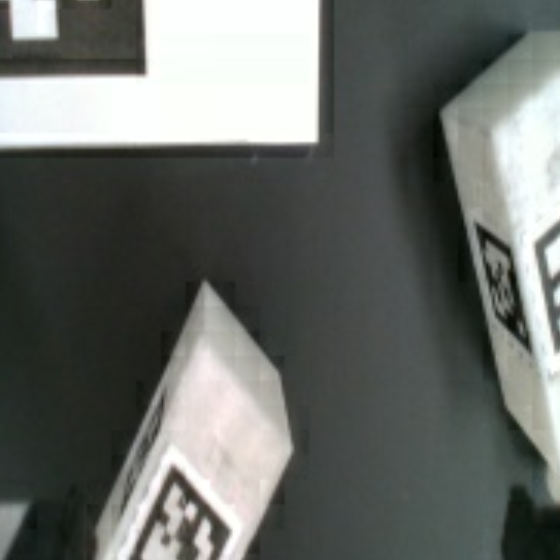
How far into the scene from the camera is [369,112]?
15.0 centimetres

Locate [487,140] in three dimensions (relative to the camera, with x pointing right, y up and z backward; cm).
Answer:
(5.4, 2.0, -12.9)

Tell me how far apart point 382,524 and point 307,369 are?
4.3cm

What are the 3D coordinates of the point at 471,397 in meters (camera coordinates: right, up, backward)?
(0.065, -0.022, -0.169)

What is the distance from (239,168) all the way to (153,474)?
56mm

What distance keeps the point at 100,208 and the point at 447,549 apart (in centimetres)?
13.5

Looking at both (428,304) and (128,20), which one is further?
(428,304)

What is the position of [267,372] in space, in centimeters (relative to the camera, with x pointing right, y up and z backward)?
(-0.4, -1.6, -15.0)

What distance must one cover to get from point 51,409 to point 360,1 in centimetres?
11.8

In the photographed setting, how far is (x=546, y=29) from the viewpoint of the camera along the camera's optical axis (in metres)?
0.153

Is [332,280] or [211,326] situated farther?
[332,280]

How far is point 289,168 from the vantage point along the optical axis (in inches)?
5.90

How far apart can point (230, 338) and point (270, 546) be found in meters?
0.052

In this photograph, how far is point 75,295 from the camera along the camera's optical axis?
0.484 feet

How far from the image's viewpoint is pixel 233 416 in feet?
0.419

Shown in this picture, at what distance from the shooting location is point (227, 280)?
15.3 centimetres

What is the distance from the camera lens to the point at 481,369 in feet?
0.550

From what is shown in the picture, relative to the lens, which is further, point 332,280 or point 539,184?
point 332,280

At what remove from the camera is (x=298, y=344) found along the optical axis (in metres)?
0.159

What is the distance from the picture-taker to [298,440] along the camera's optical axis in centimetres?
16.4

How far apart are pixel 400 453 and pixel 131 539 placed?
0.090 metres
